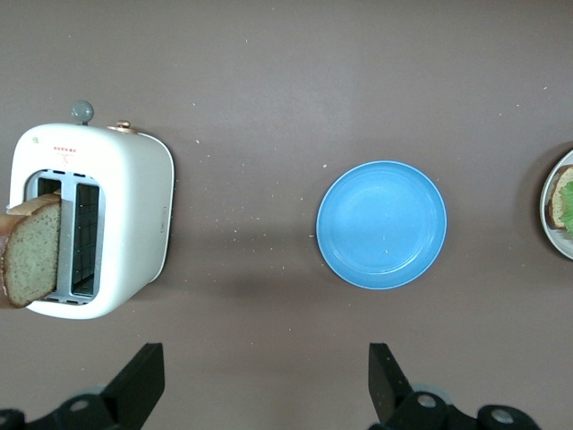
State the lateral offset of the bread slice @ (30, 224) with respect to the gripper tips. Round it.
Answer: Left: 24 cm.
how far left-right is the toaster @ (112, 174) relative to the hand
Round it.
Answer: Left: 18 cm.
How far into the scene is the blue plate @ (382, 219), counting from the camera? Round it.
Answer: ~54 cm.
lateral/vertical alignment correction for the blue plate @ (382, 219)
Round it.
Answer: Right: 15 cm, up: 3 cm.
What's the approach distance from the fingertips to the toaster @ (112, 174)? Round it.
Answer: ~22 cm.
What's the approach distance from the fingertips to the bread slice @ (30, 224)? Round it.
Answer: ~18 cm.
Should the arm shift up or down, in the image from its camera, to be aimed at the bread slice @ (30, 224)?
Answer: Up.
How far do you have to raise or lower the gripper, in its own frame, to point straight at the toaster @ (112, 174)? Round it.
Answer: Up: 9 cm.
